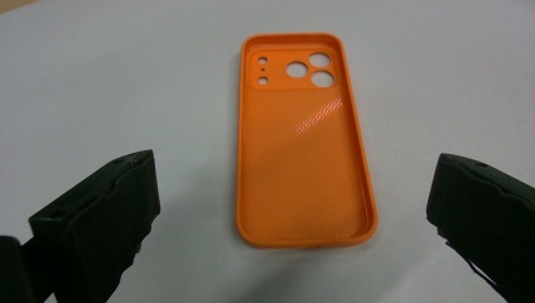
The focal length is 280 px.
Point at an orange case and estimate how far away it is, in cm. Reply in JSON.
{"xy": [305, 200], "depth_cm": 15.9}
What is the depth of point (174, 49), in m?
0.224
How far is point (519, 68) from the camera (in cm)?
20.5
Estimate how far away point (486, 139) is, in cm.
17.7
